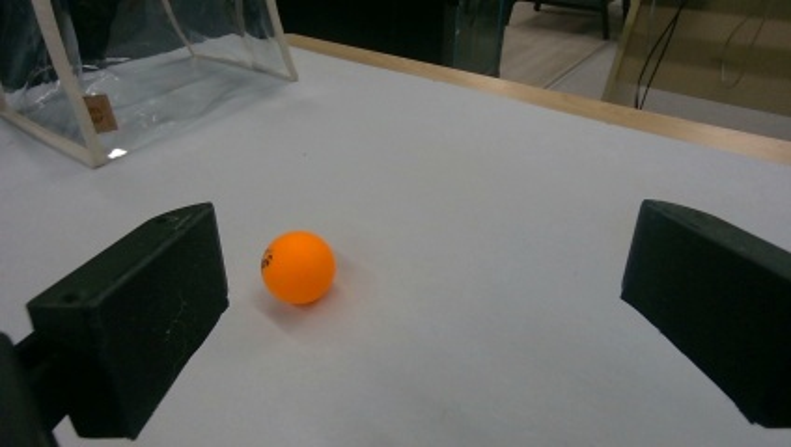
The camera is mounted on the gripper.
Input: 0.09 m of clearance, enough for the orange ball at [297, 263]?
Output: Yep
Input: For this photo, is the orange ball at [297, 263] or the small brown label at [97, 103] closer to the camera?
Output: The orange ball
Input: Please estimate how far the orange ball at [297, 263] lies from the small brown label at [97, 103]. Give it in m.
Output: 0.267 m
